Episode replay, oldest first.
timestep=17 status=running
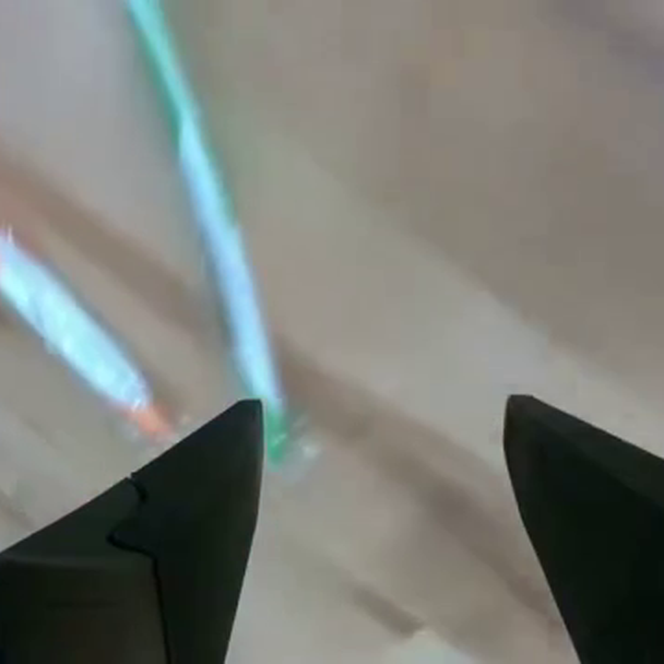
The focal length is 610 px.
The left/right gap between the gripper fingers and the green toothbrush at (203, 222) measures 4 cm left.
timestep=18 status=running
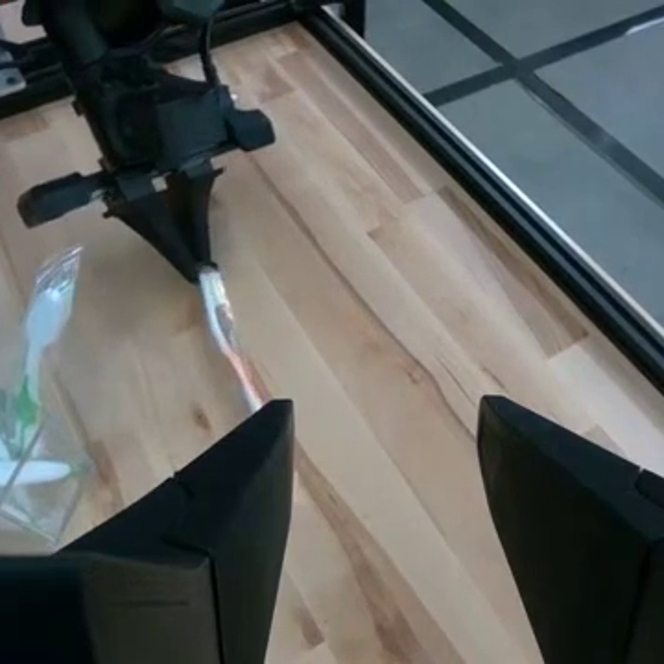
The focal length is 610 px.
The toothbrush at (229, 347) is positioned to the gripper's left.
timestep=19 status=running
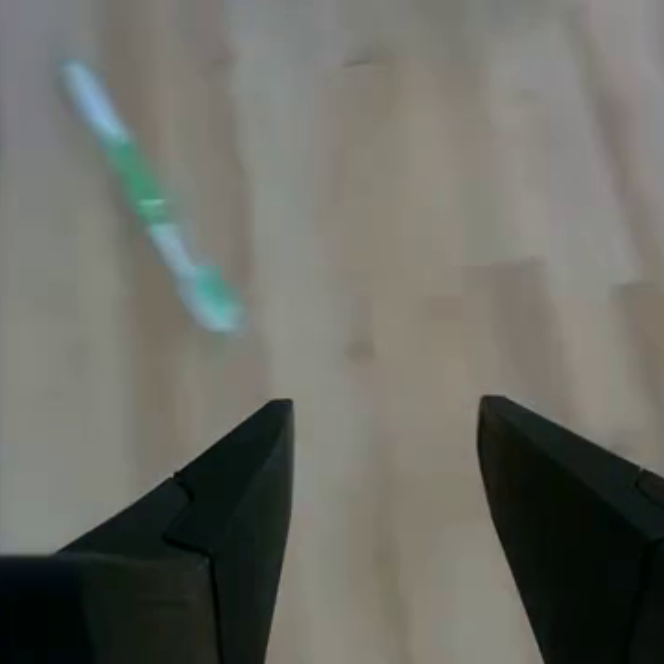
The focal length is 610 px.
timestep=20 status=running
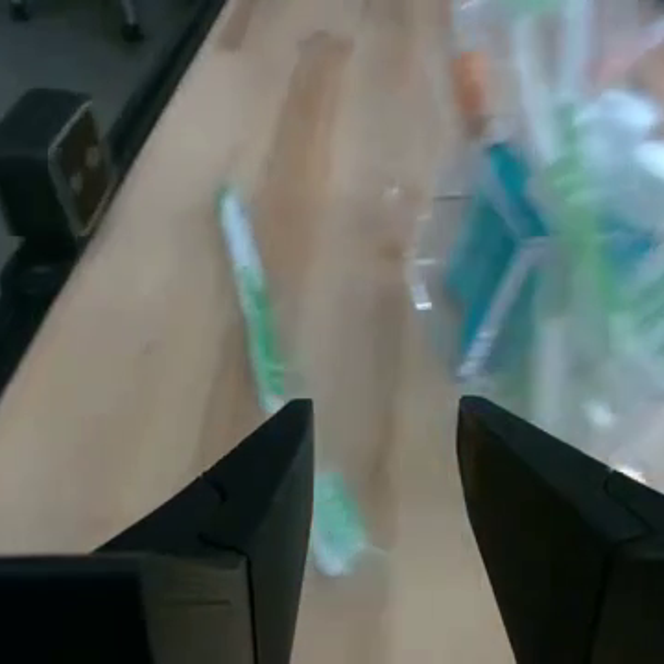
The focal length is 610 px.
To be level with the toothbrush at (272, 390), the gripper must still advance 10 cm.
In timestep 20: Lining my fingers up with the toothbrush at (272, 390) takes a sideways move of 3 cm left.
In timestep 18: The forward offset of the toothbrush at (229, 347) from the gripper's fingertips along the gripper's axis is 29 cm.
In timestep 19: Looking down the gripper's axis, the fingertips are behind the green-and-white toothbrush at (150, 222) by 20 cm.
